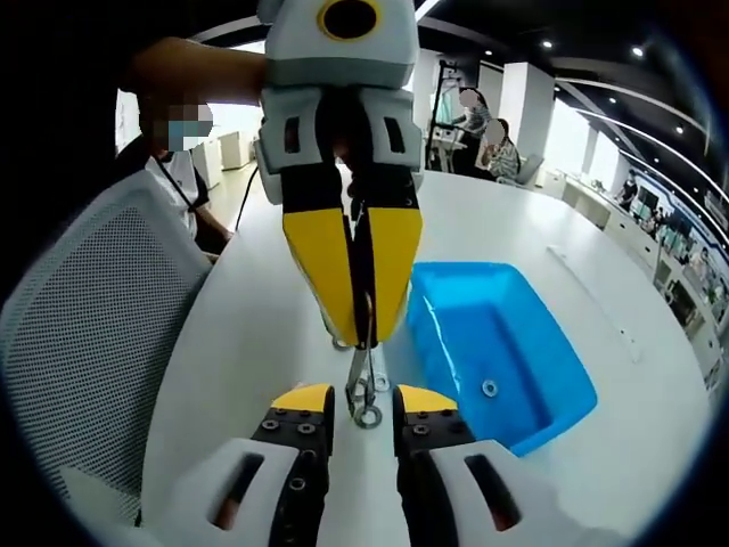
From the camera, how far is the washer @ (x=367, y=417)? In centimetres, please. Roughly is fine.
approximately 15 centimetres
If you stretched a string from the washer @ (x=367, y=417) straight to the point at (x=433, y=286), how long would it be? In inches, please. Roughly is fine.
approximately 5 inches
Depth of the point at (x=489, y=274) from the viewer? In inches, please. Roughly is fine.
approximately 9 inches
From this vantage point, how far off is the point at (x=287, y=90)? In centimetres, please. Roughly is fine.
approximately 9 centimetres
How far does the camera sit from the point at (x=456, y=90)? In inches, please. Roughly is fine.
approximately 53 inches
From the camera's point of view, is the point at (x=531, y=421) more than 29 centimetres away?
no
